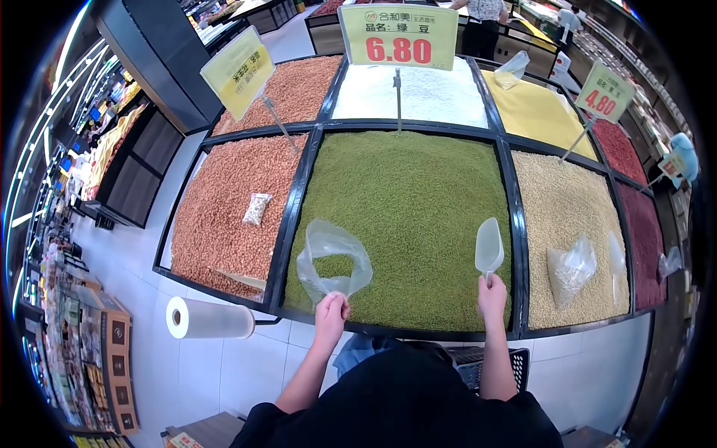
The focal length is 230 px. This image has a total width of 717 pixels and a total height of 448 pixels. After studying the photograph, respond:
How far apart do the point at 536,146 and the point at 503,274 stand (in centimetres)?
60.6

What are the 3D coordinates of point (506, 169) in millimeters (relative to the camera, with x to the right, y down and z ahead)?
(558, -237, 706)

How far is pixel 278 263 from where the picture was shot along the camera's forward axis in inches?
28.27

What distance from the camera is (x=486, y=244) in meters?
0.575

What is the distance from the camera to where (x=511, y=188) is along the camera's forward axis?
0.681 meters

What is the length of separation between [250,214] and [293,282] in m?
0.305

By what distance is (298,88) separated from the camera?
1.032 meters

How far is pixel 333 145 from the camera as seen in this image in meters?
0.891

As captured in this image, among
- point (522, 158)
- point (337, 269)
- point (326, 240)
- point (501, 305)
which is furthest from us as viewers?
point (522, 158)

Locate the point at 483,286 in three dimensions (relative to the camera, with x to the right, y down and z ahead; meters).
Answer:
(0.321, 0.137, 0.511)

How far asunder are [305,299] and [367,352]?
0.255 meters

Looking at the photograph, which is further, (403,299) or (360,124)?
(360,124)

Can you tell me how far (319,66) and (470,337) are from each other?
1.526 m

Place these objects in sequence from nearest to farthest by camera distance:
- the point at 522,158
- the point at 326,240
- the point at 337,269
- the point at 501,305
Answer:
the point at 501,305 < the point at 326,240 < the point at 337,269 < the point at 522,158

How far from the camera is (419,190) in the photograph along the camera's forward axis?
644mm

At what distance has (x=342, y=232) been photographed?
0.540 metres

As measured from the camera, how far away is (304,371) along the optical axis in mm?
405

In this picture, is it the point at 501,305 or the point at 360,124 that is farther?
the point at 360,124

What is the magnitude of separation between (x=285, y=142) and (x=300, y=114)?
0.653 feet

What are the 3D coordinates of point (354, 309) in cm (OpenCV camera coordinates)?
(-0.8, 22.8, 65.8)

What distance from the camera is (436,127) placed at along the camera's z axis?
2.723 feet

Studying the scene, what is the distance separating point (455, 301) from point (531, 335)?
0.302m
